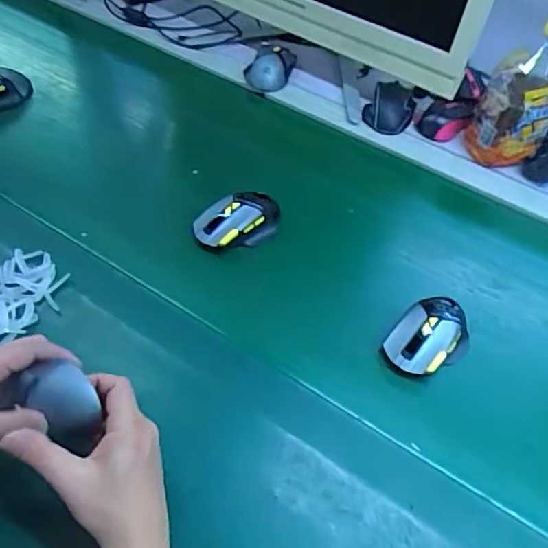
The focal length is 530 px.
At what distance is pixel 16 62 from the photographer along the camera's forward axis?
890mm

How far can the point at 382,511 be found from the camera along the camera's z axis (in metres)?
0.468

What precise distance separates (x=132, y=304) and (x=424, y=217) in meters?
0.391

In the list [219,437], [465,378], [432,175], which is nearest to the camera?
[219,437]

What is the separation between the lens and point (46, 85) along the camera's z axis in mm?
865

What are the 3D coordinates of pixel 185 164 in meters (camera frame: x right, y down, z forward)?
(-0.127, -0.157, 0.754)

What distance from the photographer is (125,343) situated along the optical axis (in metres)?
0.571

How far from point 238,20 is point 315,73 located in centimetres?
17.2

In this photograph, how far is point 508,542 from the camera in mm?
459

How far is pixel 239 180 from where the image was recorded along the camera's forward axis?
71.2 centimetres

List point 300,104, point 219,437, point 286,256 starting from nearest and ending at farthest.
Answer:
point 219,437 < point 286,256 < point 300,104

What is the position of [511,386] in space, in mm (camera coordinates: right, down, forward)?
(256, 121, 567)

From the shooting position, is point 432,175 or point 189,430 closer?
point 189,430

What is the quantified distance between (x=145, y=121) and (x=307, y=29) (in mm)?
297

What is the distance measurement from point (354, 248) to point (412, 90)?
12.08 inches

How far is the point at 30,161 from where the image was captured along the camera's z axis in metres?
0.776

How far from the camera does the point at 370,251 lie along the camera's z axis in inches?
25.85

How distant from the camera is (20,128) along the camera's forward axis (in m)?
0.800

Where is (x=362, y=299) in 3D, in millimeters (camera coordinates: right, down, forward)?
(103, 29, 611)

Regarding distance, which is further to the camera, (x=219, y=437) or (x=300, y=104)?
(x=300, y=104)

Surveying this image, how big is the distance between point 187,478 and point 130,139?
1.729 ft

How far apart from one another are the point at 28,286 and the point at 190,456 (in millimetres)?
264
